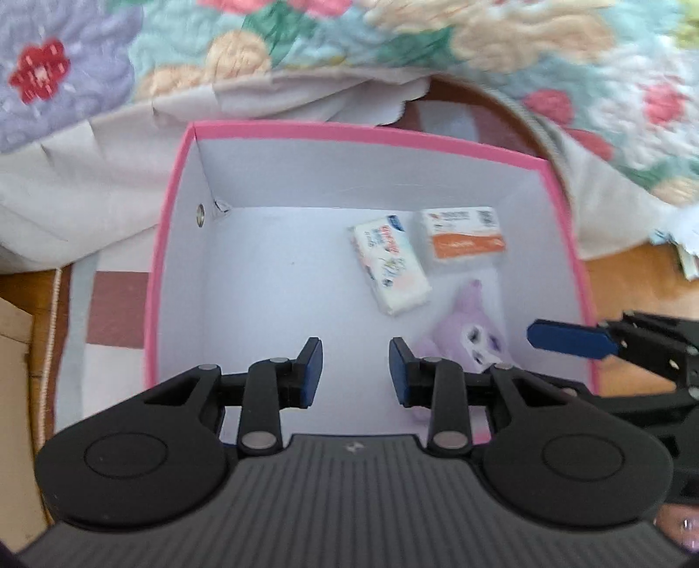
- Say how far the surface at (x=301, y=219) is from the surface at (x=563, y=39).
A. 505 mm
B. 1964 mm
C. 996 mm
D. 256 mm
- D.
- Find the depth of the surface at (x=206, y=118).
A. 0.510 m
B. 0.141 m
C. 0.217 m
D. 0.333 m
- C.
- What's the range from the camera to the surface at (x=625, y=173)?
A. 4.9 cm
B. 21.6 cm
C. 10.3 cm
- B.
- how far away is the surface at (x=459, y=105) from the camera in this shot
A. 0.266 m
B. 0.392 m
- A.
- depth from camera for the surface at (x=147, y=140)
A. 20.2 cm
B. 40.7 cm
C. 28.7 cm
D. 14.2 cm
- A.
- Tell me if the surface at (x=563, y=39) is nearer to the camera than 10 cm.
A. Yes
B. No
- B.
